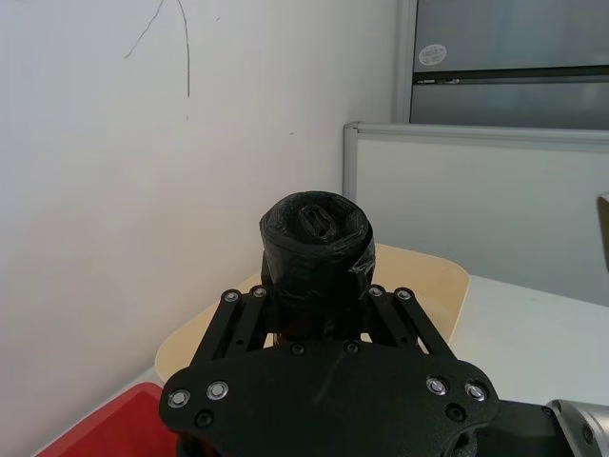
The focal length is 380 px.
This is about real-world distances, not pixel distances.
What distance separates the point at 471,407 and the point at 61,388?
425 mm

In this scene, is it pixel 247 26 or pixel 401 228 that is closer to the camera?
pixel 247 26

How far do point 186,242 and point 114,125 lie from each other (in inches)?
7.12

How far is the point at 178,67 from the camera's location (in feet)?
1.461

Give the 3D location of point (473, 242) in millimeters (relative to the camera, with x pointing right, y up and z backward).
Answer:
(371, -27, -815)

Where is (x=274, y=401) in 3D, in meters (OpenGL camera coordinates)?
(-0.008, -0.046, -0.100)

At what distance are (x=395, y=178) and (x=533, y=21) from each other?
1.776 feet

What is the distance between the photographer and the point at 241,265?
2.088 feet

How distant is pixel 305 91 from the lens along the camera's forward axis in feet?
2.333

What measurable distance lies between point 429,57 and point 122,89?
3.064 feet

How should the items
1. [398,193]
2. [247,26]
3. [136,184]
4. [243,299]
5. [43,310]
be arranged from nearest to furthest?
[243,299]
[43,310]
[136,184]
[247,26]
[398,193]

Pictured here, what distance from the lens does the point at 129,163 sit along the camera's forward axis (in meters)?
0.422

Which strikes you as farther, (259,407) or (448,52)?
(448,52)

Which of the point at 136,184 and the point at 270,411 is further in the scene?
the point at 136,184

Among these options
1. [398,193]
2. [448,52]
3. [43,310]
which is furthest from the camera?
[448,52]

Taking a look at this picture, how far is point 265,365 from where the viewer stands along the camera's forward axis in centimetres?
11.4

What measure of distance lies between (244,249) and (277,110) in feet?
0.805

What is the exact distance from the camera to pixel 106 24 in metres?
0.360

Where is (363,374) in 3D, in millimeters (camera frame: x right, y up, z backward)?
(17, -42, -108)

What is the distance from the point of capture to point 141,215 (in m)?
0.446

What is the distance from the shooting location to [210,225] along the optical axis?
0.555 meters

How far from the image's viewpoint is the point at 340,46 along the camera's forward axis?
801 mm

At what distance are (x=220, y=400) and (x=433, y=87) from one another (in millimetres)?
1154
